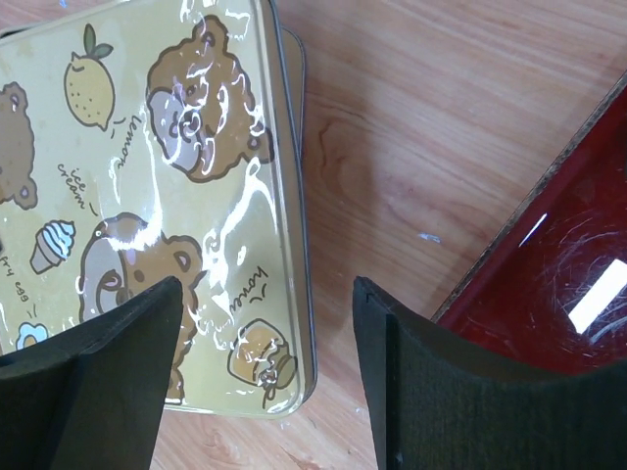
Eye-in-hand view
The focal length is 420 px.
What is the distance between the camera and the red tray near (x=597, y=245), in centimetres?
That's 16.2 cm.
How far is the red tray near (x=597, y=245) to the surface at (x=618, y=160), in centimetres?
Approximately 3.1 cm.
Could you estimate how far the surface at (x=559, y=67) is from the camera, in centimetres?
The depth is 16.1 cm.
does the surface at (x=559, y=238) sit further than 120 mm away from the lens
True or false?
true
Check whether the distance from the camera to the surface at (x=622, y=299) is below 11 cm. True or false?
false
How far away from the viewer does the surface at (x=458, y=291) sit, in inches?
Roughly 7.1 in.
